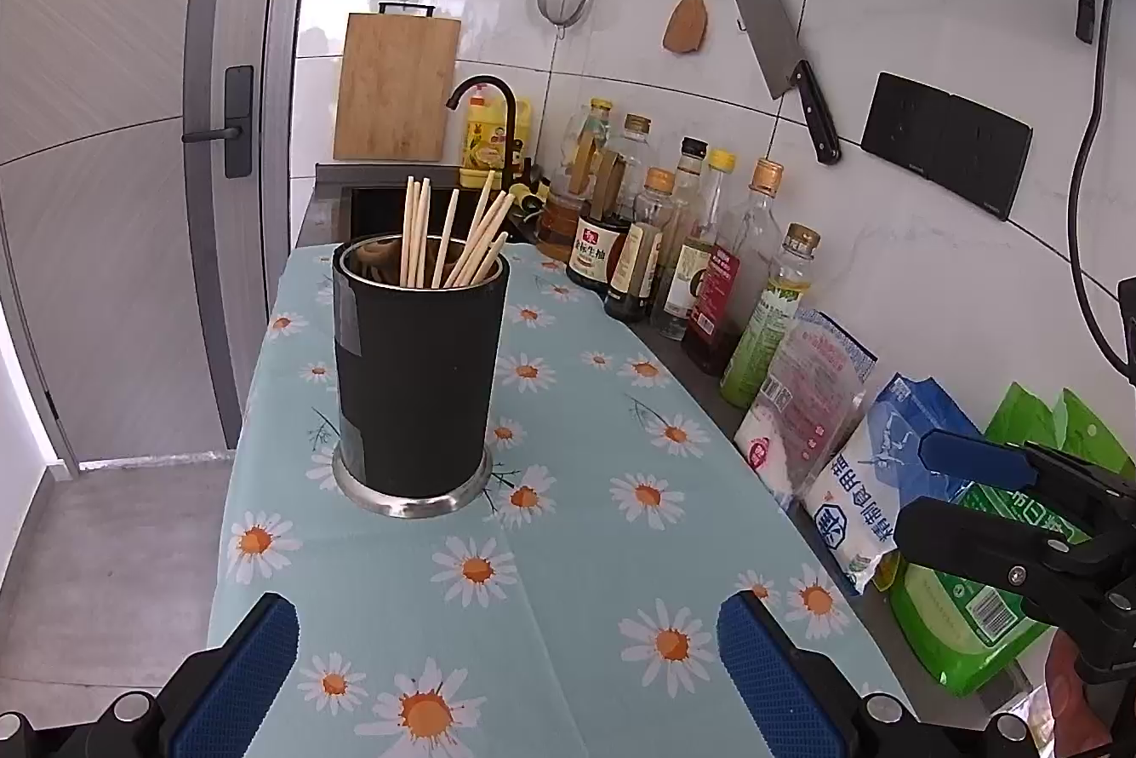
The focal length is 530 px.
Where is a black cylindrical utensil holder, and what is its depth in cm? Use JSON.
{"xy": [416, 352], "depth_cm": 28.4}
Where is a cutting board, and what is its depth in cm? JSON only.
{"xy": [397, 60], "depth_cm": 91.0}
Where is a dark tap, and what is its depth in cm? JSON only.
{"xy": [482, 79], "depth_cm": 86.0}
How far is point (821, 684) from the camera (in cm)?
7.2
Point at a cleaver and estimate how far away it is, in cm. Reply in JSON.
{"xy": [785, 67], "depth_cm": 40.9}
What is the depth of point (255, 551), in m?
0.31
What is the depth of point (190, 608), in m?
1.15
